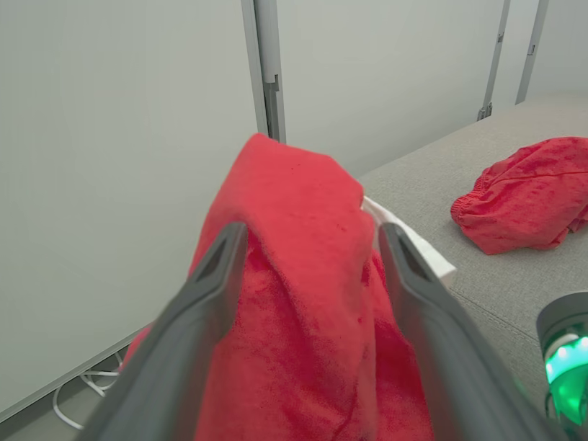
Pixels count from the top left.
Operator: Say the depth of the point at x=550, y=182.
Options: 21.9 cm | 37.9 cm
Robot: 37.9 cm
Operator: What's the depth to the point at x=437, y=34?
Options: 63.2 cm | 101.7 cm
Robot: 101.7 cm
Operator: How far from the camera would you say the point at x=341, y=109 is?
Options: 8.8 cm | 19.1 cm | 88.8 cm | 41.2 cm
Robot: 88.8 cm
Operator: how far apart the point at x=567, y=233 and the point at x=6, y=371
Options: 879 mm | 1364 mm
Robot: 879 mm
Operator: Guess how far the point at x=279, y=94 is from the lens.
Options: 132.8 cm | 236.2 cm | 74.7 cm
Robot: 74.7 cm
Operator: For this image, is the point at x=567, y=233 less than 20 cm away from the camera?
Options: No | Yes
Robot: No
